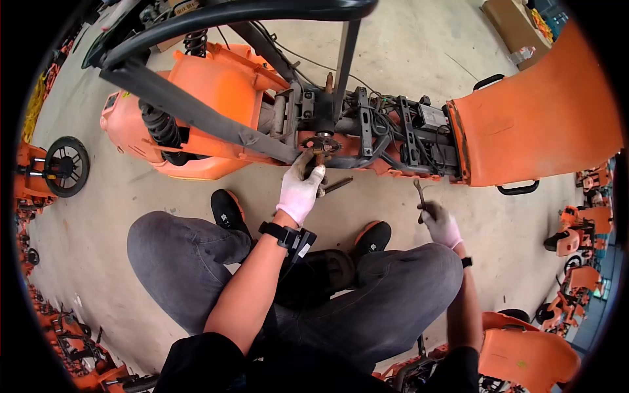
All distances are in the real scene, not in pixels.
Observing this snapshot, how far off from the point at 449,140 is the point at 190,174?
665mm

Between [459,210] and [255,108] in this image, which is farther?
[459,210]

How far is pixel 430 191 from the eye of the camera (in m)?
0.686

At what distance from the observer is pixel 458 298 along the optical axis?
308 mm

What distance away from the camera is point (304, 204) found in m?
0.341

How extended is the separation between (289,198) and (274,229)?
0.190 ft

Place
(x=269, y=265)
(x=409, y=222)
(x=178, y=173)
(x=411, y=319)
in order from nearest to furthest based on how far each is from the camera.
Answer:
(x=411, y=319) → (x=269, y=265) → (x=178, y=173) → (x=409, y=222)

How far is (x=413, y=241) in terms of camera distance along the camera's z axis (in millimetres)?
665

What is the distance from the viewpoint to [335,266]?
562mm

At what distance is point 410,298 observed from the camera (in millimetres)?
244

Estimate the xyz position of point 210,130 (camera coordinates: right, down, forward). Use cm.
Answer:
(-13.9, -8.6, 21.3)

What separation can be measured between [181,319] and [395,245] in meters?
0.654

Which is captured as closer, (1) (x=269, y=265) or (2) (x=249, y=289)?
(2) (x=249, y=289)

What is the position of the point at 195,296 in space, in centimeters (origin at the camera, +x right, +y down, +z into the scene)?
(-18.0, 13.6, 22.1)

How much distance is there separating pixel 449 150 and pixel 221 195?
668 mm

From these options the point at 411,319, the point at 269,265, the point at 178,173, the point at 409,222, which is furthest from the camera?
the point at 409,222

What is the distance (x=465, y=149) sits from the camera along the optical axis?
0.433m

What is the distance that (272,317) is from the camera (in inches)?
13.22

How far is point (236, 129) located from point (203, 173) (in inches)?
7.45

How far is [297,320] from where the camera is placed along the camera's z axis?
354 millimetres

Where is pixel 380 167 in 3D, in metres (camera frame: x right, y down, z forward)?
(0.146, -0.083, 0.497)

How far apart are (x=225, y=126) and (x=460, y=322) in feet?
1.732
